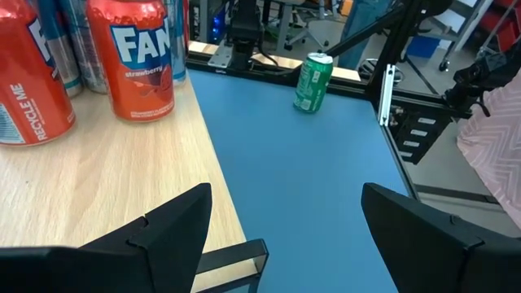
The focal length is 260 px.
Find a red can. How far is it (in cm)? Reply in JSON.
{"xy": [129, 24], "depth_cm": 21.3}
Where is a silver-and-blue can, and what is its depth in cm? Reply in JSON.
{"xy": [176, 39], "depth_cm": 30.5}
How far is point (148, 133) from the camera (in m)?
0.265
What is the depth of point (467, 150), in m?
2.118
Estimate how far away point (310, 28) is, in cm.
290.7
